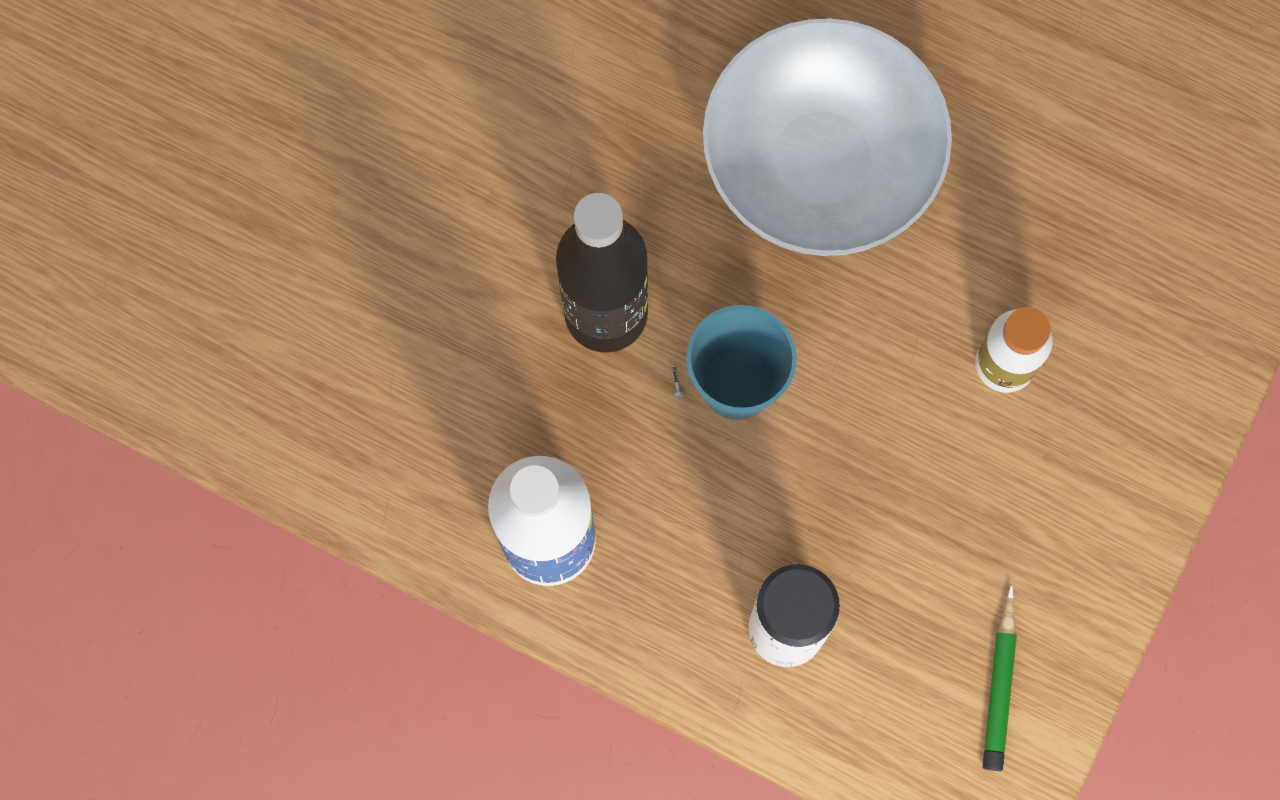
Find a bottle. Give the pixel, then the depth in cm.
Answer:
(603,276), 144.6 cm

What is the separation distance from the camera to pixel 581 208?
1.39 meters

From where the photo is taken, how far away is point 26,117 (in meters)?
1.65

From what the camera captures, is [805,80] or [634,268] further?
[805,80]

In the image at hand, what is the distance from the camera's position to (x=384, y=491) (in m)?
1.58

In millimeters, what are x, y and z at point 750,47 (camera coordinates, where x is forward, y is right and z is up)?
(1599, 78, 250)

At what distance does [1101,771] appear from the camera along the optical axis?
2181mm

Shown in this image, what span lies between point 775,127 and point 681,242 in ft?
0.36

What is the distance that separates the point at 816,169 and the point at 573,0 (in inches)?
8.70

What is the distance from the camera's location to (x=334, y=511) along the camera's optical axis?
62.28 inches

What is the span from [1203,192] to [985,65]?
0.599ft

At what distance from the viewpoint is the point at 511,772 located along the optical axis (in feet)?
7.17

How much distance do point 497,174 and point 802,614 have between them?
0.42 metres

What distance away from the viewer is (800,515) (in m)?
1.58

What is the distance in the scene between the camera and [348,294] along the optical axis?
63.63 inches

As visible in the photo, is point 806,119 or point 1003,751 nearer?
point 1003,751

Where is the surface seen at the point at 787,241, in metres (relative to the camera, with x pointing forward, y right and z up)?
(1.591, 0.104, 0.112)

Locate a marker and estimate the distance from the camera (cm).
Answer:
(1000, 689), 153.8 cm
